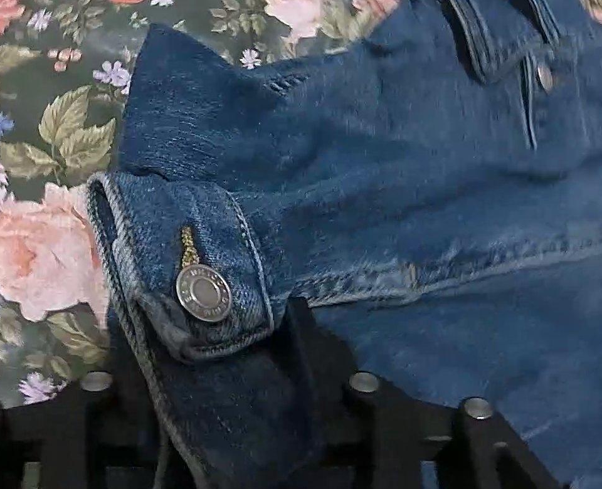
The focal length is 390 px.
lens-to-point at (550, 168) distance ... 172 mm
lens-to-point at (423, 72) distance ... 181 mm
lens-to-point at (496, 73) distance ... 179 mm
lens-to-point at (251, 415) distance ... 94 mm
